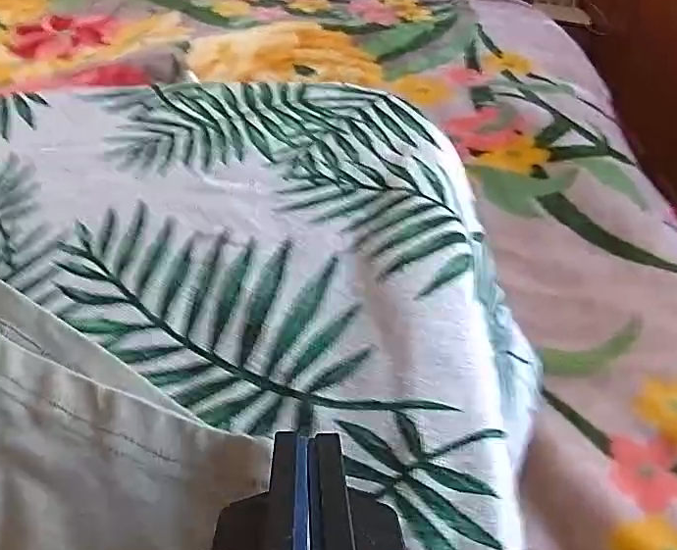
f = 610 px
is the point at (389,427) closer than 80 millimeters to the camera nope
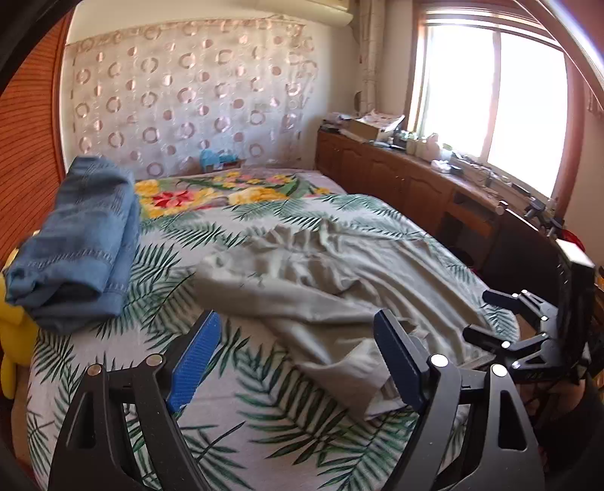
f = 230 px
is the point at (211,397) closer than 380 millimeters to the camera yep
